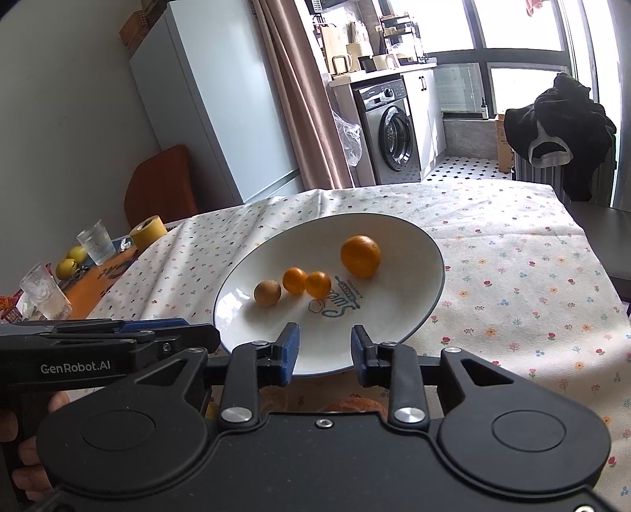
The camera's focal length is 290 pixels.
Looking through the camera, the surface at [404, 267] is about 0.9 ft away.
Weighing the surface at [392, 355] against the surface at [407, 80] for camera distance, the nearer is the surface at [392, 355].
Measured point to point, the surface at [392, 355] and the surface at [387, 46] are 9.6 ft apart.
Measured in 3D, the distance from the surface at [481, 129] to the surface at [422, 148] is 2.2 ft.
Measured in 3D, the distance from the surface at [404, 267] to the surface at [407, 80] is 6.8 ft.
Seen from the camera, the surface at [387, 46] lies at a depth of 7.1 ft.
